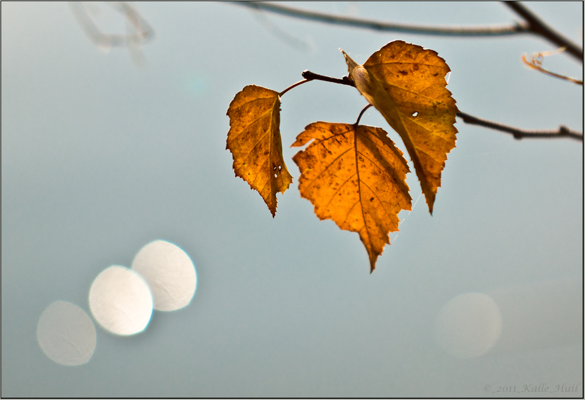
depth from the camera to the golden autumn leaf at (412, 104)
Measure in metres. 0.125
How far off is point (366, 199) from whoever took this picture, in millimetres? 151
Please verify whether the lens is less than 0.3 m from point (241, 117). yes
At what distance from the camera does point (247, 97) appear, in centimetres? 14.4
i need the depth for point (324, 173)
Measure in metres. 0.152
